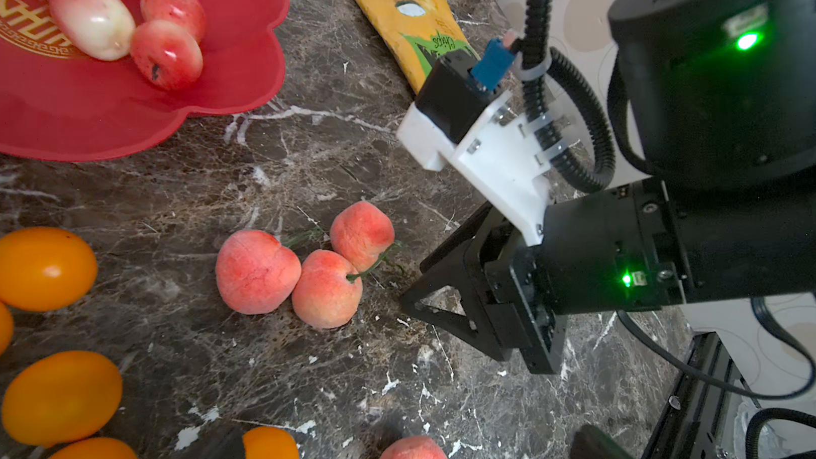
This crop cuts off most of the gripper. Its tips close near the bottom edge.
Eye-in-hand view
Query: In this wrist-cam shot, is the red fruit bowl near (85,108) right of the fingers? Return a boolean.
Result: false
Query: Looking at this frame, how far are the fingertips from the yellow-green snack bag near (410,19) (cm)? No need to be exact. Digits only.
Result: 40
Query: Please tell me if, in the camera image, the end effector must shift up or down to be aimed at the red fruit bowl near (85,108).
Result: up
